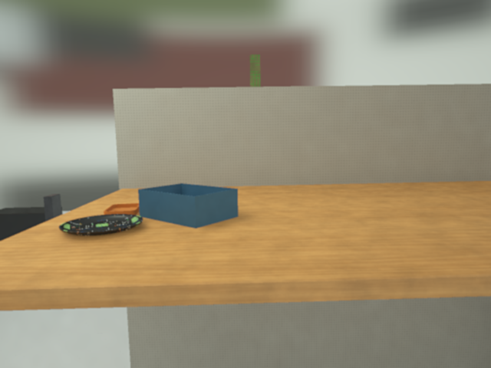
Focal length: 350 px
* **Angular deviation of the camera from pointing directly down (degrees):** 83
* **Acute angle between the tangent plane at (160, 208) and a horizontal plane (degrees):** 90
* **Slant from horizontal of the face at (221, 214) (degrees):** 90
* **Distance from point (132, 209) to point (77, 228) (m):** 0.198
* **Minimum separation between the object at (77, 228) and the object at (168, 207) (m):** 0.036
